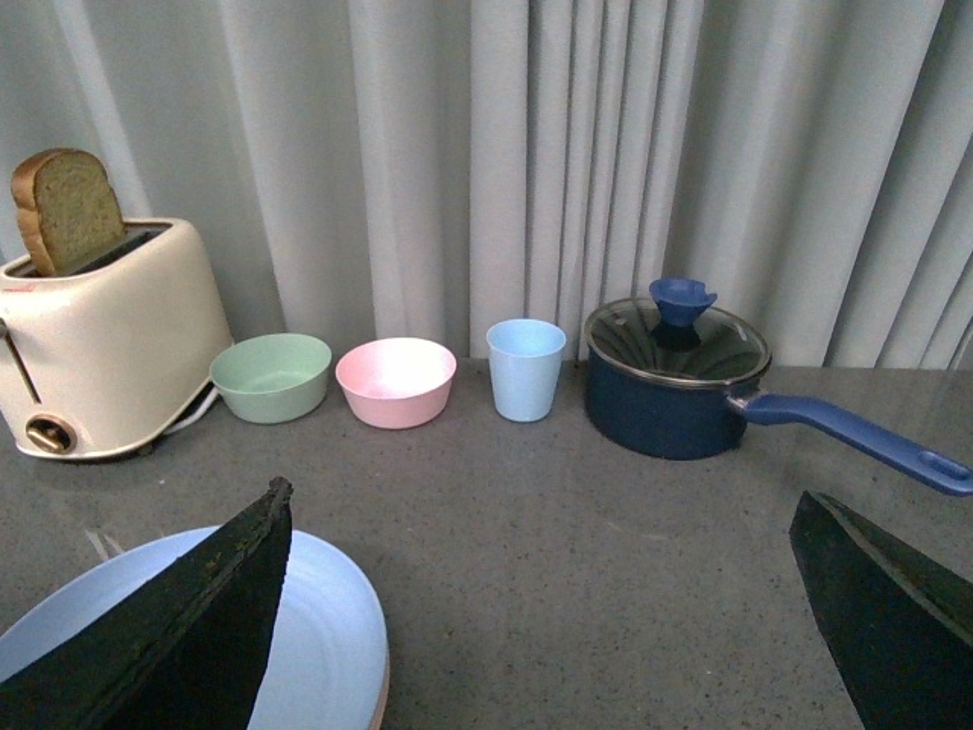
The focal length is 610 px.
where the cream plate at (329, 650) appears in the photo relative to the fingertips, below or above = below
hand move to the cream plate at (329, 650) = left: 10.2 centimetres, down: 25.3 centimetres, forward: 15.1 centimetres
